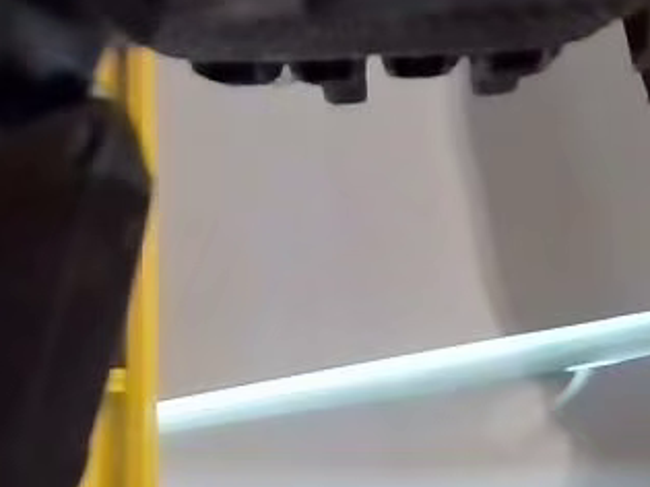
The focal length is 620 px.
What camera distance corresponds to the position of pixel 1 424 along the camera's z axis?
0.06 metres

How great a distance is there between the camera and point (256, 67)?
95 millimetres

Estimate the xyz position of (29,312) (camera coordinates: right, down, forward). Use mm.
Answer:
(-25, 6, 53)

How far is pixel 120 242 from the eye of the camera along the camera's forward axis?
5.9cm

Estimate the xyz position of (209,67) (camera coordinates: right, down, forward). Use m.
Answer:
(-0.016, -0.025, 0.087)

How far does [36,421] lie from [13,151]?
2.6cm

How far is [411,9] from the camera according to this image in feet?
0.20

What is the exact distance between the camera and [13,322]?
5.2cm

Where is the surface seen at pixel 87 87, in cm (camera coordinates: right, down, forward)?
(-2.1, -1.4, 5.4)

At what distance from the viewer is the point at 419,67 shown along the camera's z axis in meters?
0.10

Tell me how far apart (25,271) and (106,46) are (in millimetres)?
22

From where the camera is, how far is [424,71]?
9.9 cm

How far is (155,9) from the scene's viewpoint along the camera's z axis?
59 mm

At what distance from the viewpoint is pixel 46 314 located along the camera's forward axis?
0.06 metres
